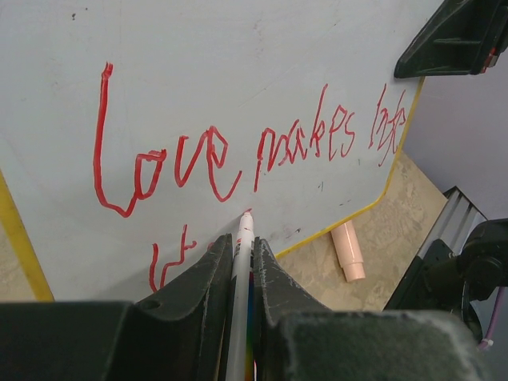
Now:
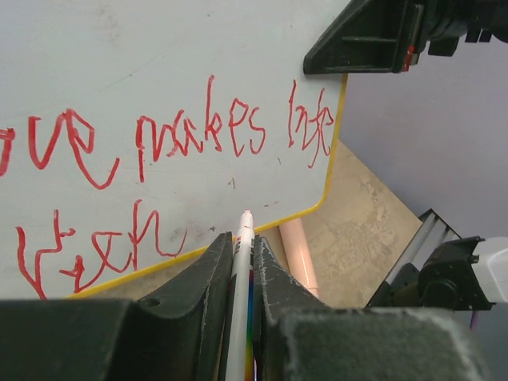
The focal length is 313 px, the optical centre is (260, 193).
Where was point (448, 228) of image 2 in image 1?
[471, 205]
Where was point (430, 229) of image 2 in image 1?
[455, 206]
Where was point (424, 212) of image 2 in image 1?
[448, 189]
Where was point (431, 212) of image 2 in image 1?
[456, 189]
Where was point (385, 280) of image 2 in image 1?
[417, 255]
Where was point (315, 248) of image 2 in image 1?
[354, 223]
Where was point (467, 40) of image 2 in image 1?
out of view
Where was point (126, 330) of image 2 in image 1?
on the gripper
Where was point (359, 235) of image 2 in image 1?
[392, 211]
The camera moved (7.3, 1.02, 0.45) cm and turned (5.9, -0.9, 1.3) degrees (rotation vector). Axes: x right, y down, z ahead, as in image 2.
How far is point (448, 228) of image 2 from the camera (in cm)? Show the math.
Match in image 1: (471, 205)
Lens distortion: small
With the camera's turn undone = (471, 205) rotated by (-5.9, 0.9, -1.3) degrees = (481, 233)
Disparity in x = 481 - 448 = 33 px
Pixels from centre = 481 - 260 = 221 px
Depth = (focal length * move right - pixels from centre * move ahead) / disparity = (313 * 7.3 - 221 * 0.45) / 33 = (2284.9 - 99.45) / 33 = 2185.45 / 33 = 66.2 cm
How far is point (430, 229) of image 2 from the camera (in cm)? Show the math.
Match in image 1: (455, 206)
Lens distortion: small
With the camera's turn undone = (455, 206) rotated by (-5.9, 0.9, -1.3) degrees = (464, 234)
Disparity in x = 464 - 430 = 34 px
Pixels from centre = 464 - 260 = 204 px
Depth = (focal length * move right - pixels from centre * move ahead) / disparity = (313 * 7.3 - 204 * 0.45) / 34 = (2284.9 - 91.8) / 34 = 2193.1 / 34 = 64.5 cm
